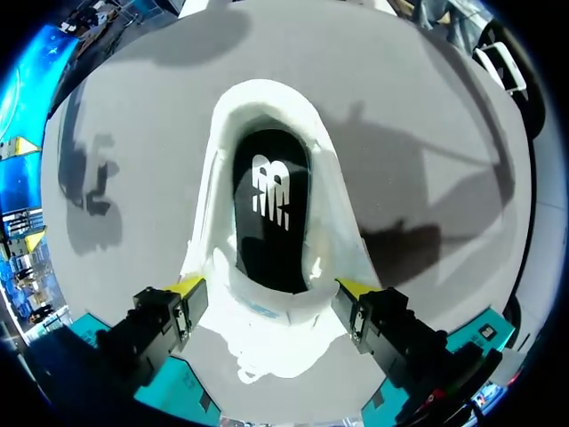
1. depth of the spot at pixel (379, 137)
around 17.2 centimetres
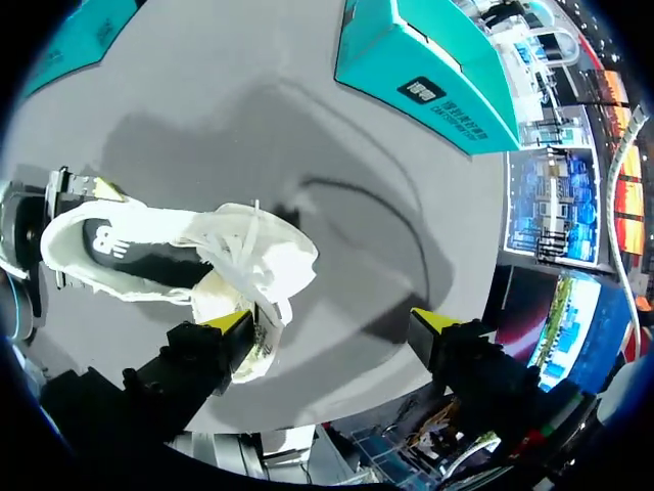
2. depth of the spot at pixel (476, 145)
around 35.0 centimetres
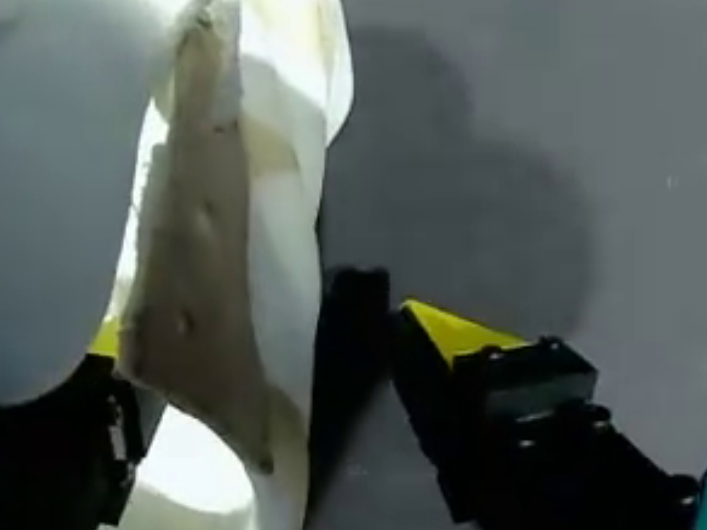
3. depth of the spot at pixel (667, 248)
around 19.9 centimetres
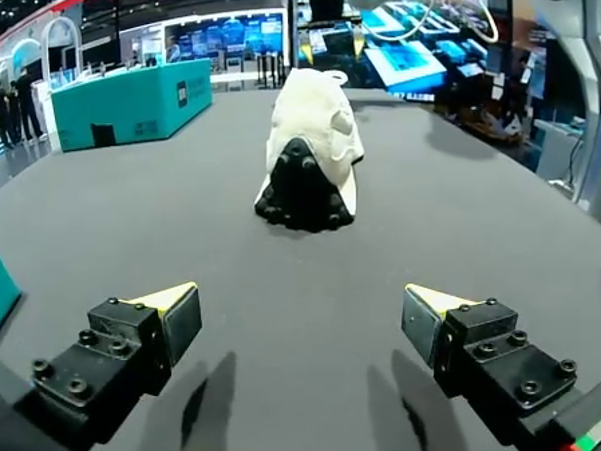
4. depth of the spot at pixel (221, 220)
around 25.6 centimetres
